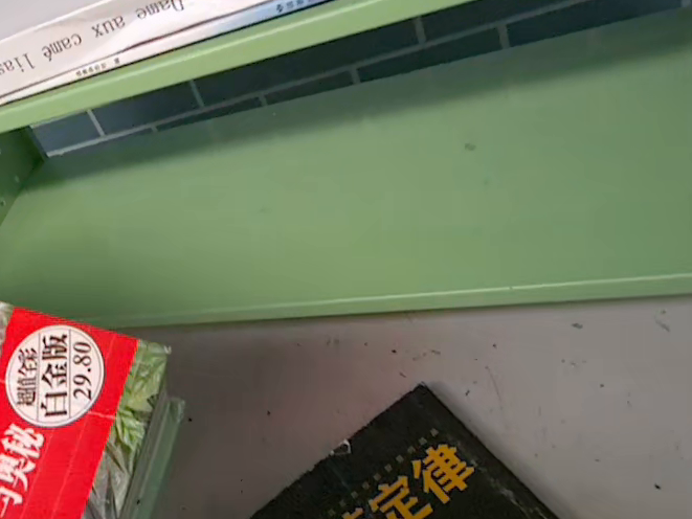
- measured distance pixel <303, 430> to pixel <562, 333> (centimetres): 17.0
- pixel <535, 81> distance from viewpoint (centimetres): 48.3
- depth at pixel <562, 333> (centimetres): 51.7
- lens-to-pixel <292, 232> distance (centimetres): 44.8
- camera-to-pixel <207, 246> distance (centimetres): 45.8
- pixel <207, 246> distance from pixel <492, 510> (centimetres): 20.7
